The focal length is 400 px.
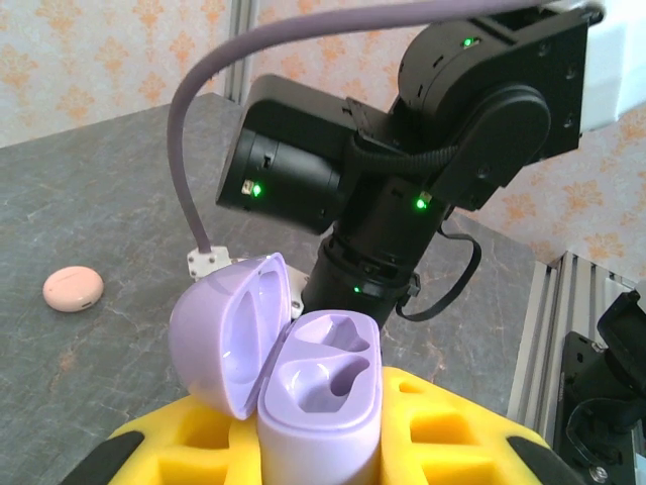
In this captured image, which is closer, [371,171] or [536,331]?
[371,171]

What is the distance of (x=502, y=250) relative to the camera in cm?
63.1

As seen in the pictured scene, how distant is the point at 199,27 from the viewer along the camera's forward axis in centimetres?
72.8

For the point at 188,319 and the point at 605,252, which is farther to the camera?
the point at 605,252

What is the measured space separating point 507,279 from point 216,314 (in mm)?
590

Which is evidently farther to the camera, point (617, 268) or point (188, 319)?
point (617, 268)

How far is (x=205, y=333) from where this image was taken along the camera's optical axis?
2.38 inches

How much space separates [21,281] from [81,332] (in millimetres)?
90

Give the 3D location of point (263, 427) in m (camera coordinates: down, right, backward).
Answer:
(0.028, -0.008, -0.061)

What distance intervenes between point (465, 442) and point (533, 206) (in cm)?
70.1

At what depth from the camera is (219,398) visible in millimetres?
61

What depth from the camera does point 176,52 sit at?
0.710m

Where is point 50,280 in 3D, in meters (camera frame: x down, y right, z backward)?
(0.035, -0.251, -0.369)

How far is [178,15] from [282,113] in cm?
64.4

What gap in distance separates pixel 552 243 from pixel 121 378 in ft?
2.227

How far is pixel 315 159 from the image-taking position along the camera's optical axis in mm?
189

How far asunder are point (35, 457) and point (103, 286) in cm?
16.4

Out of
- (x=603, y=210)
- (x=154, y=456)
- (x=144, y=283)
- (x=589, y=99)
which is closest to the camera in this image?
(x=154, y=456)

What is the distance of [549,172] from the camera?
63.4 centimetres

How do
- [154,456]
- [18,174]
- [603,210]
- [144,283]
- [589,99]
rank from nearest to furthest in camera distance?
[154,456]
[589,99]
[144,283]
[18,174]
[603,210]

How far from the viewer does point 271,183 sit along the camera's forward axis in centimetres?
18.7

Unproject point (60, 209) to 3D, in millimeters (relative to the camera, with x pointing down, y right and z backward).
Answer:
(-40, -308, -470)

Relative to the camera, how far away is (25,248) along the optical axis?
0.417 meters
